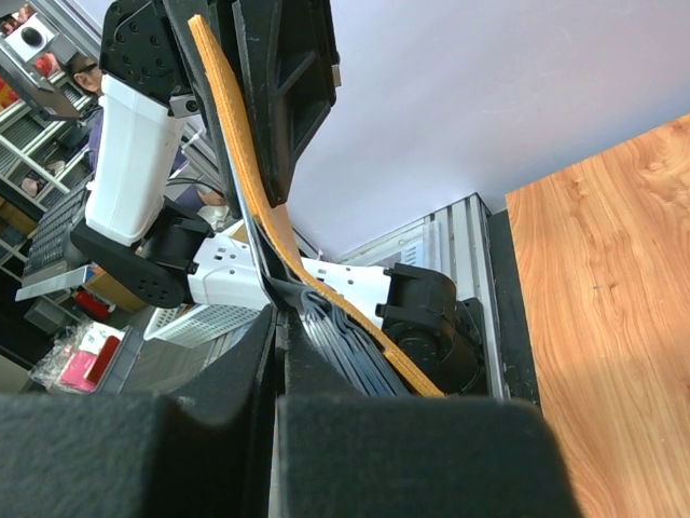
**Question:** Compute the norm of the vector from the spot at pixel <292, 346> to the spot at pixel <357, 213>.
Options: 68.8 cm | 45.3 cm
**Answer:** 68.8 cm

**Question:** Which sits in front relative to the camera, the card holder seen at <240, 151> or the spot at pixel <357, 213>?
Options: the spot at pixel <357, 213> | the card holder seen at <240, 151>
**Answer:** the card holder seen at <240, 151>

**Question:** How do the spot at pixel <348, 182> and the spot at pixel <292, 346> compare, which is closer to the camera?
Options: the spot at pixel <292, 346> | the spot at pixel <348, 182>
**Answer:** the spot at pixel <292, 346>

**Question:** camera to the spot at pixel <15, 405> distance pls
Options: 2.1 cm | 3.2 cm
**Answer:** 3.2 cm

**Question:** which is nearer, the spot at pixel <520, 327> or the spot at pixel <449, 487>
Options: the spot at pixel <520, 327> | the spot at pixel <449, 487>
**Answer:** the spot at pixel <449, 487>

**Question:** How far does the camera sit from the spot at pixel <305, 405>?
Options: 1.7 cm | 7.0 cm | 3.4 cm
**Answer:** 3.4 cm

